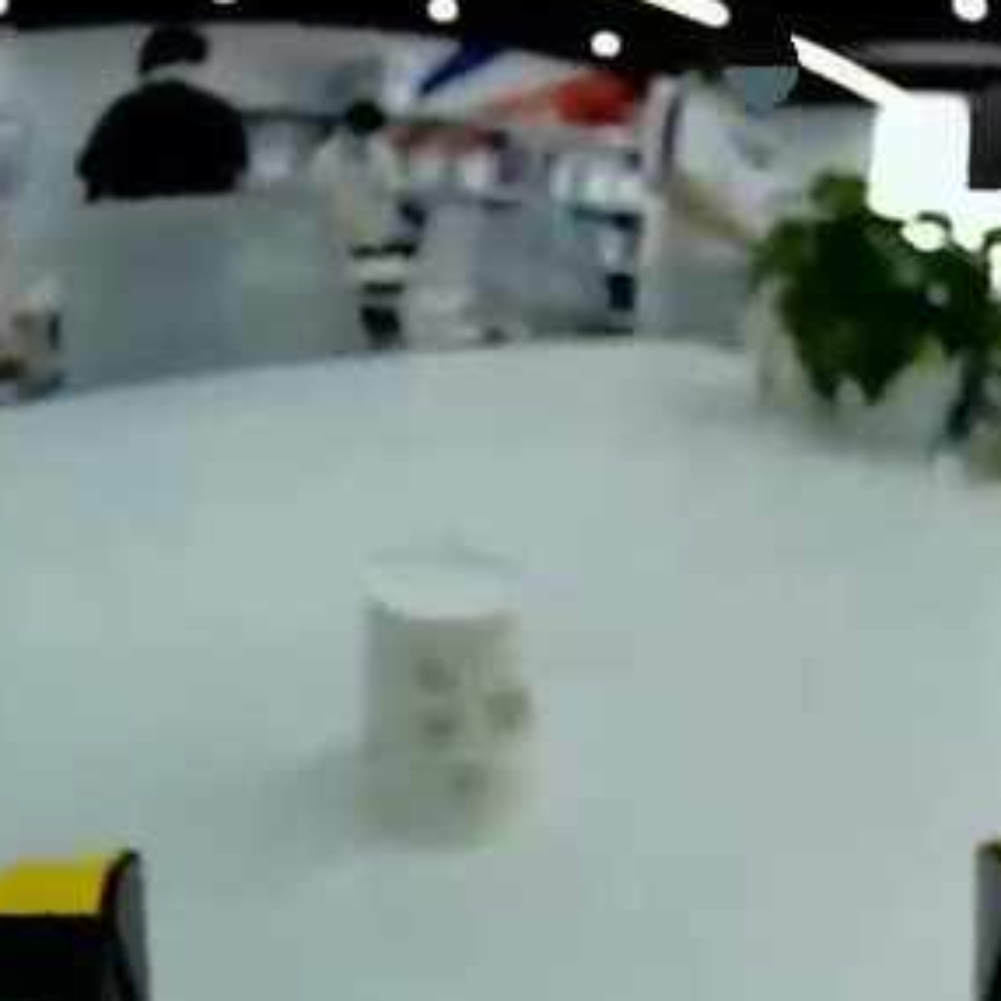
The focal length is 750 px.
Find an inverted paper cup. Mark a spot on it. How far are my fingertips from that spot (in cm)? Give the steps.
Where the fingertips would meet: pixel (524, 827), depth ≈ 12.4 cm
Inverted paper cup: pixel (446, 698), depth ≈ 22.6 cm
Ahead = object depth − fingertip depth = 22.6 − 12.4 = 10.2 cm
Right of the fingertips ≈ -2.6 cm
Down from the fingertips ≈ -0.2 cm
Distance = √(ahead² + right² + down²) = √(10.2² + (-2.6)² + (-0.2)²) = 10.5 cm
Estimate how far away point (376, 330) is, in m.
2.64
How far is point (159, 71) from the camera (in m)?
1.74
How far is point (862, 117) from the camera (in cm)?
499.8
